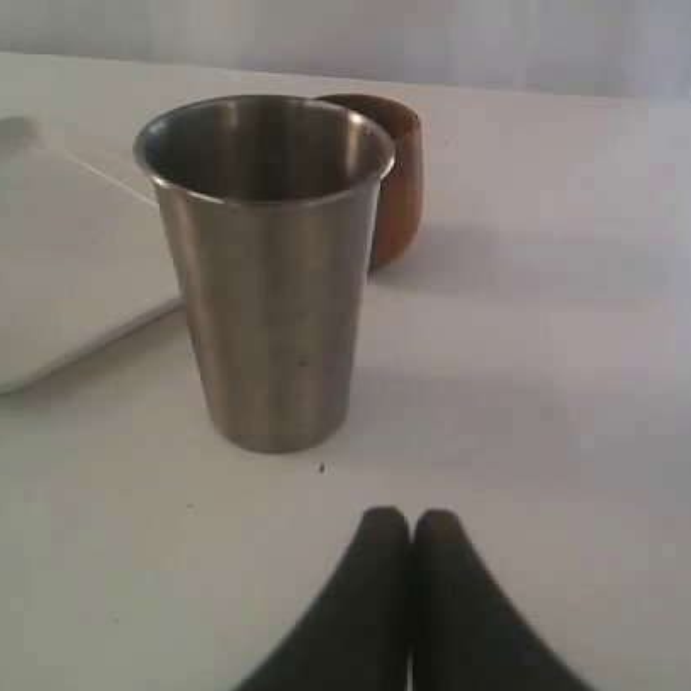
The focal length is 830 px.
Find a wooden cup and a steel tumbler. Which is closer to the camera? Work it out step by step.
Wooden cup: pixel (401, 196), depth: about 43.8 cm
Steel tumbler: pixel (270, 280), depth: about 27.8 cm
Compare the depths: 27.8 < 43.8
Answer: steel tumbler
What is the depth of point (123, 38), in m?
0.740
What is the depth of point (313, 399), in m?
0.330
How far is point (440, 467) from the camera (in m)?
0.345
